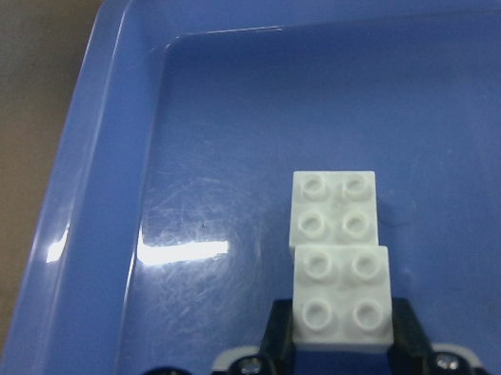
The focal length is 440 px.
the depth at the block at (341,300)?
The camera is 0.144 meters from the block at (341,300).

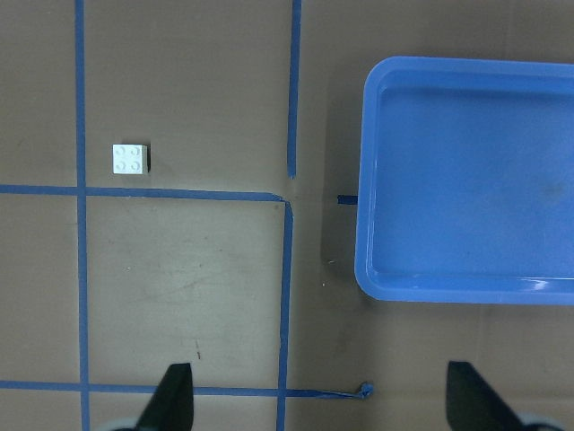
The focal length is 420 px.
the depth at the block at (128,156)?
The camera is 0.462 meters from the block at (128,156).

